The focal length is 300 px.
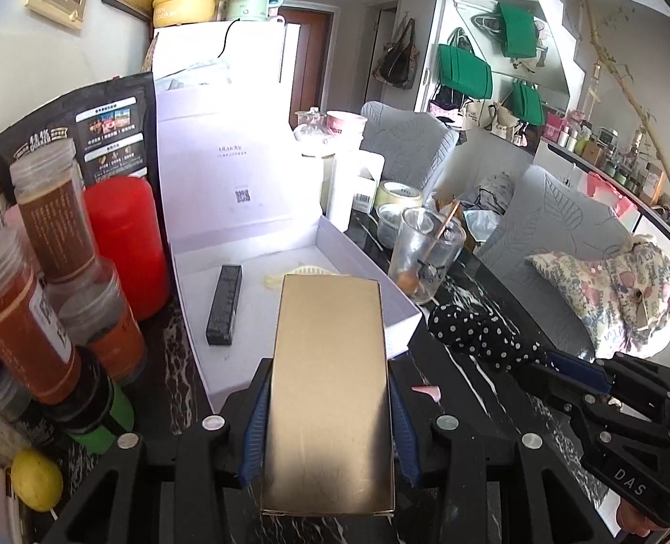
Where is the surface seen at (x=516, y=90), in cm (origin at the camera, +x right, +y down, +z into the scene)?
(148.0, -150.2, 172.8)

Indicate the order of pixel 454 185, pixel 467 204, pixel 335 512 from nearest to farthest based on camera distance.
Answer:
pixel 335 512 → pixel 467 204 → pixel 454 185

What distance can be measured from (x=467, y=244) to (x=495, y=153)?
895 millimetres

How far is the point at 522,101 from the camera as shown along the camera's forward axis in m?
1.727

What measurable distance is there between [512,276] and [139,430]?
729mm

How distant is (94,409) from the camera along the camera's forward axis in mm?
145

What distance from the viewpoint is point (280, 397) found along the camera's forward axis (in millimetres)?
97

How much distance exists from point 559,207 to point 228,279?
0.699 metres

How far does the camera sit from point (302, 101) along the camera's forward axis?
11.399 ft

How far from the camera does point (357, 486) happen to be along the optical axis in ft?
0.264

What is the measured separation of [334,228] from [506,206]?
74.58 inches

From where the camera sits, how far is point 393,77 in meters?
1.890

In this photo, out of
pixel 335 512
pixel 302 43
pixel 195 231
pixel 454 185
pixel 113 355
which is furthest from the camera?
pixel 302 43

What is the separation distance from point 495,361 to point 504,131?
2.654 metres

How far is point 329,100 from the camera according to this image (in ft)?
10.920

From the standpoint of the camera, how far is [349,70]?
282.4cm

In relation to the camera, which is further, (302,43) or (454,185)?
(302,43)

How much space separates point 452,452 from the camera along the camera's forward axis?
62 millimetres

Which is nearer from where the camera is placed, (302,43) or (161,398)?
(161,398)

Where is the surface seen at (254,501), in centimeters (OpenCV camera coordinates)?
(-6.3, 18.3, 17.6)

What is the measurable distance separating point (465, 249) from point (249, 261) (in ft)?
1.339

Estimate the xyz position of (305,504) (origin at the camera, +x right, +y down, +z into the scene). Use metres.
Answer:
(-0.009, 0.076, 0.074)

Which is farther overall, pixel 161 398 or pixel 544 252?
pixel 544 252
